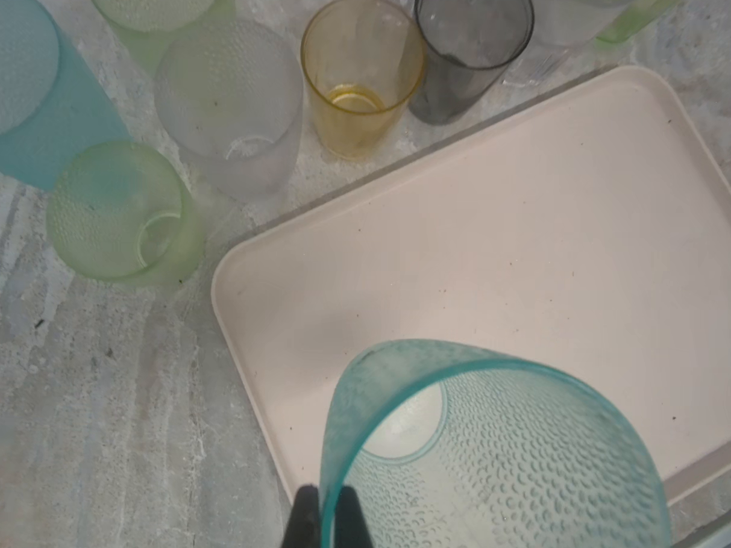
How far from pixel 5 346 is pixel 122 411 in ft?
0.304

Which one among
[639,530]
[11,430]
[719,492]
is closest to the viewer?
[639,530]

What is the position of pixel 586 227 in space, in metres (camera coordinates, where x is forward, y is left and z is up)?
(0.322, -0.165, 0.033)

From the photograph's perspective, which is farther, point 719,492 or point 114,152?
point 719,492

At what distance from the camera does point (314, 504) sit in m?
0.085

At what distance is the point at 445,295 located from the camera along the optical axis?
0.987 ft

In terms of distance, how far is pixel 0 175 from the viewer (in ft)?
0.915

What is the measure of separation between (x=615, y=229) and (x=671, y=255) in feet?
0.147

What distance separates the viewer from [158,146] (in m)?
0.296

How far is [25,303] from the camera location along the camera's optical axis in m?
0.267

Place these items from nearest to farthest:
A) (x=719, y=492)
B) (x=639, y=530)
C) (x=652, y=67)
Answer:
(x=639, y=530), (x=719, y=492), (x=652, y=67)

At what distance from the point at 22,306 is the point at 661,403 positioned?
0.457m

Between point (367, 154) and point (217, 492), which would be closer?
point (217, 492)

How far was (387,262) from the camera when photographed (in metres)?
0.299

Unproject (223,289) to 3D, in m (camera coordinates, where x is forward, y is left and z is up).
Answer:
(0.281, 0.102, -0.010)

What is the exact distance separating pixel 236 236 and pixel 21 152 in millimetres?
132

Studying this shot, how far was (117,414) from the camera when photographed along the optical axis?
264 mm

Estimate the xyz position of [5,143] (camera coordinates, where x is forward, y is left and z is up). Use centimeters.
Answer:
(17.8, 17.0, 5.8)

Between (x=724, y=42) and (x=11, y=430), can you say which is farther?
(x=724, y=42)

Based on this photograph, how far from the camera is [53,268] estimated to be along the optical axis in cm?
27.3

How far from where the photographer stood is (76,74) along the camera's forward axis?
19.5 centimetres

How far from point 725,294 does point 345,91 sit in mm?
319

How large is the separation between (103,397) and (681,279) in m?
0.425
